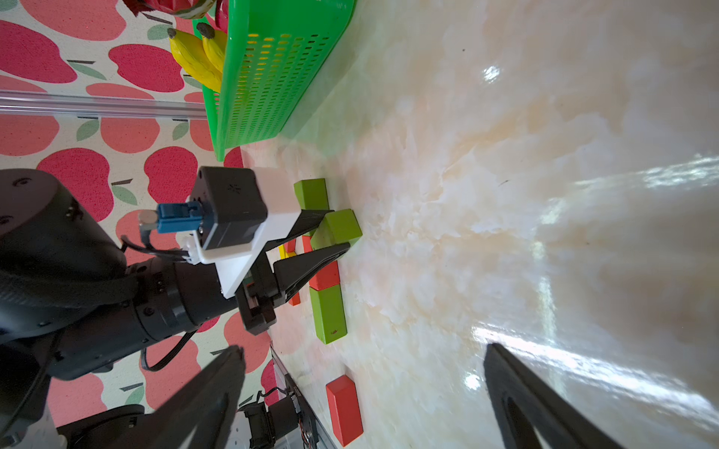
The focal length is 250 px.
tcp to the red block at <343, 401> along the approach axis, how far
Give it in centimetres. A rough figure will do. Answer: 12 cm
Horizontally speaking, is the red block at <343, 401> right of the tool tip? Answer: no
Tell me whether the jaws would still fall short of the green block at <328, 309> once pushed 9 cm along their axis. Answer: yes
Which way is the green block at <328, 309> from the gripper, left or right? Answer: left
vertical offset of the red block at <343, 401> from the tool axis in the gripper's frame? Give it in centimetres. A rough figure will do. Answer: 23 cm down
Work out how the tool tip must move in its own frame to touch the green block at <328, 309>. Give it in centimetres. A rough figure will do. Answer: 4 cm left, 13 cm down and 16 cm forward
